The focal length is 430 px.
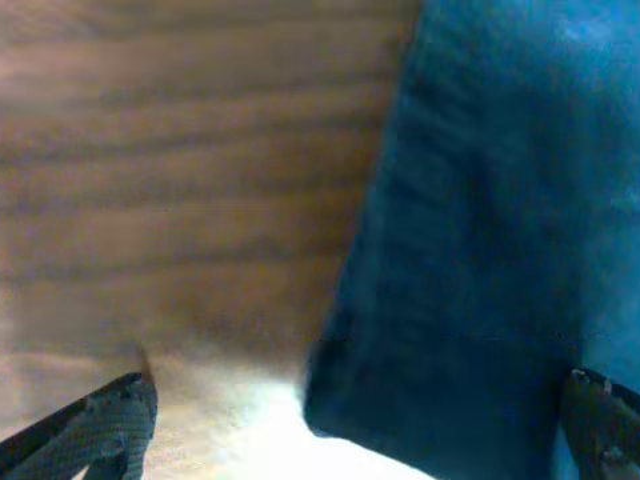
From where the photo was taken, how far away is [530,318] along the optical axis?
0.322 ft

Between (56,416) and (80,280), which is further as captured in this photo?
(80,280)

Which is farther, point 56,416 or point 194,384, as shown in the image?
point 194,384

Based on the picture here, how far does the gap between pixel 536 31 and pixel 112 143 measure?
0.295ft

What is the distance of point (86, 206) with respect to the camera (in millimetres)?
93

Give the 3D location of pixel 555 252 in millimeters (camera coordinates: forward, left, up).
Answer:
(95, -54, -3)

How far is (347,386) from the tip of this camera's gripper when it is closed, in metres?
0.006

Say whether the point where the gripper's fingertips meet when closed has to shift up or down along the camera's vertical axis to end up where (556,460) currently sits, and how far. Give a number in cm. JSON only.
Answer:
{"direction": "down", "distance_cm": 2.2}

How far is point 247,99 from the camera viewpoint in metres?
0.090

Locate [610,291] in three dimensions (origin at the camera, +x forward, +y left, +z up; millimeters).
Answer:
(97, -69, -12)

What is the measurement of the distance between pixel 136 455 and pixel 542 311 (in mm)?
94

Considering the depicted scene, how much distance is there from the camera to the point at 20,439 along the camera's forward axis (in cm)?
6.8

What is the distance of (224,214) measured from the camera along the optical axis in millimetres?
94

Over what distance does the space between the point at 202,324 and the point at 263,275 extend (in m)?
0.018

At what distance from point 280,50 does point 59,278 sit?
0.218ft

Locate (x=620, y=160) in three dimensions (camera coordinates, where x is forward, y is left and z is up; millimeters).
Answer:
(91, -68, 18)

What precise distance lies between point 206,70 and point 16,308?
0.210ft

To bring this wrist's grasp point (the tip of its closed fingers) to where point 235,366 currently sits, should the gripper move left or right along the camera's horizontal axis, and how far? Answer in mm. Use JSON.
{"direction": "left", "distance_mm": 27}

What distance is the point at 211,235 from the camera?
9.5 cm

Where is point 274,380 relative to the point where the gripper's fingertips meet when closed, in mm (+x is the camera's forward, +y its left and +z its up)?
(6, 18, 1)

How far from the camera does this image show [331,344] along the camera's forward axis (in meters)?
0.100

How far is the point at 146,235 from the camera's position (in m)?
0.095

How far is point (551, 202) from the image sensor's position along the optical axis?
0.093m

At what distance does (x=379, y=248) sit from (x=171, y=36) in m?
0.060
